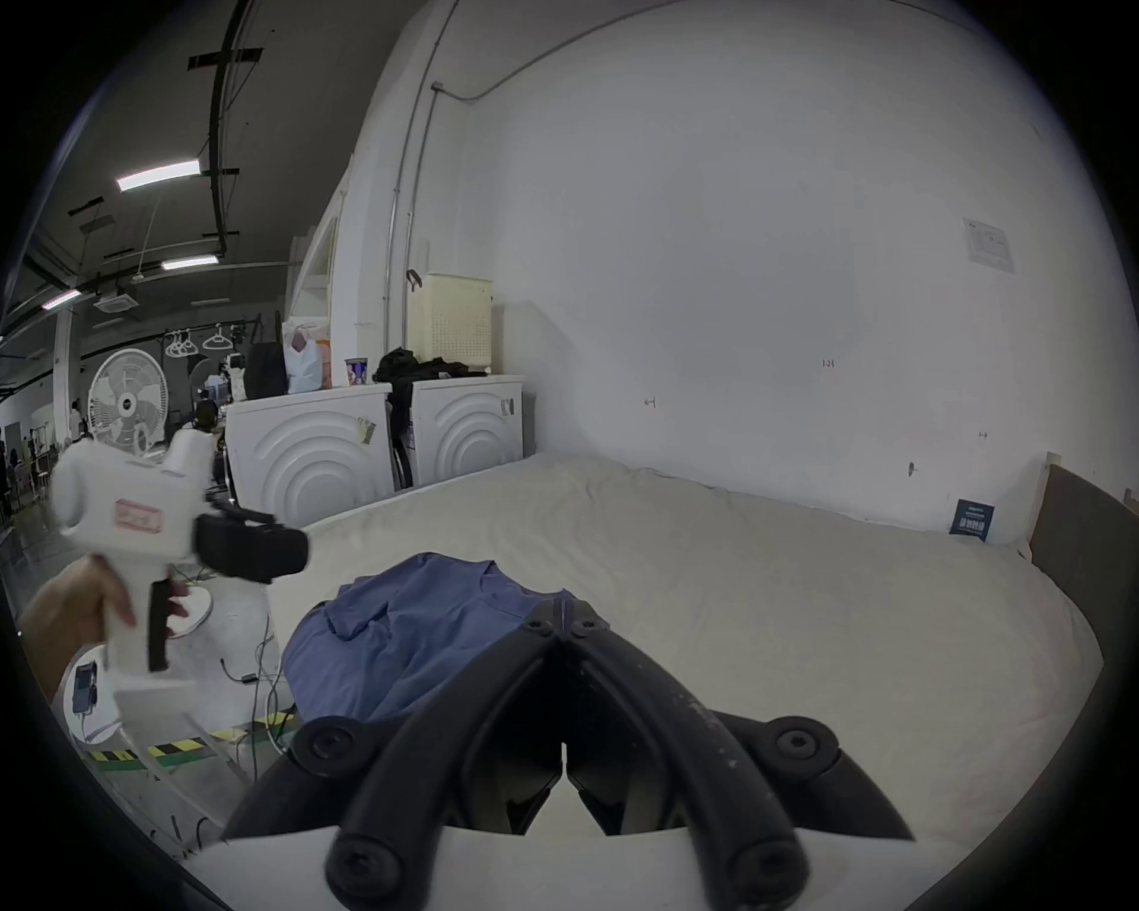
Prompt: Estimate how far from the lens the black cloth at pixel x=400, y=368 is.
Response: 1276 millimetres

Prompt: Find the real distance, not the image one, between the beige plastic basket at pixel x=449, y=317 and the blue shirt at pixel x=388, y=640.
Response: 1407 millimetres

